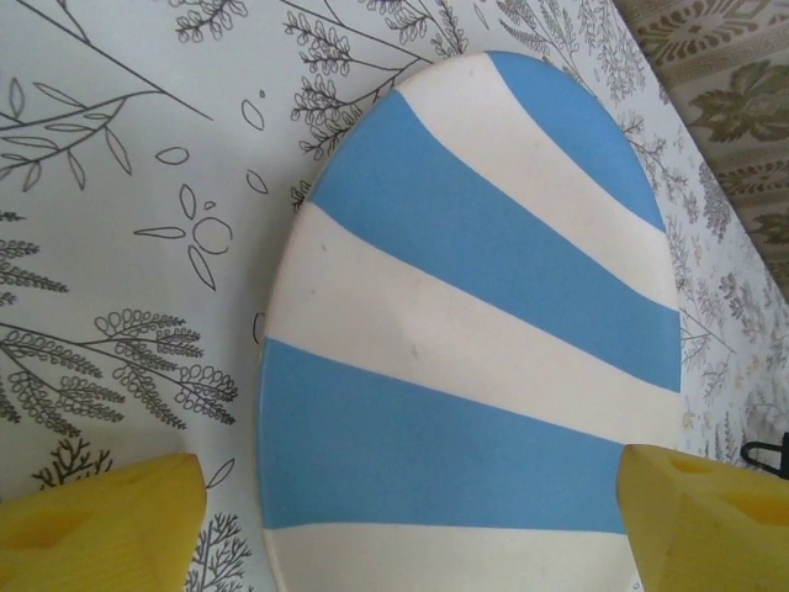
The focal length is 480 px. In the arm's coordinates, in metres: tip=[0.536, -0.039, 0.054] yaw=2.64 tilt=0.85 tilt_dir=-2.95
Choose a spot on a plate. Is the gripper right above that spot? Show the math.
Plate: pixel (469, 334)
Going straight down, the gripper lands at: (344, 450)
Gap right in the image ≈ 0.044 m
Gap up in the image ≈ 0.025 m
Image right, in the arm's axes = (cos(yaw), sin(yaw)) = (cos(2.64), sin(2.64)) = (-0.877, 0.481)
Image up, in the arm's axes = (-sin(yaw), cos(yaw)) = (-0.481, -0.877)
Move = gap right * image right + gap up * image up = 0.044 * (-0.877, 0.481) + 0.025 * (-0.481, -0.877) = (-0.051, -0.001) m
New position = tip + move = (0.536, -0.039) + (-0.051, -0.001) = (0.485, -0.040) m
Length of the move = sqrt((-0.051)^2 + (-0.001)^2) = 0.051 m
Lined up (within 0.02 m)? 0.051 >= 0.02, so no
